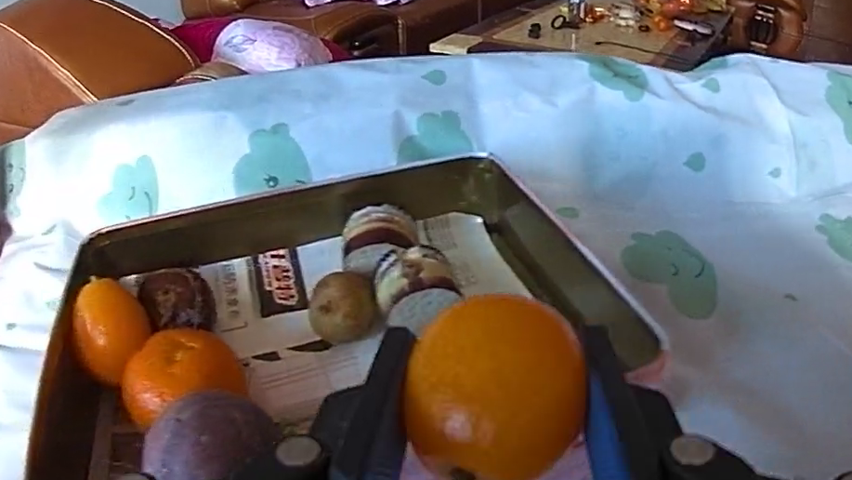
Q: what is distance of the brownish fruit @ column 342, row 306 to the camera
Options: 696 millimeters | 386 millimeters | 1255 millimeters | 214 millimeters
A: 214 millimeters
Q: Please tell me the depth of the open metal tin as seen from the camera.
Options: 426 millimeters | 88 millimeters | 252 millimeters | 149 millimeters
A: 252 millimeters
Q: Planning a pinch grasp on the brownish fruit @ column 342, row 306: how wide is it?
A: 28 millimeters
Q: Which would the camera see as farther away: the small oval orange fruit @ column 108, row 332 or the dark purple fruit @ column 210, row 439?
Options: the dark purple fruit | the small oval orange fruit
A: the small oval orange fruit
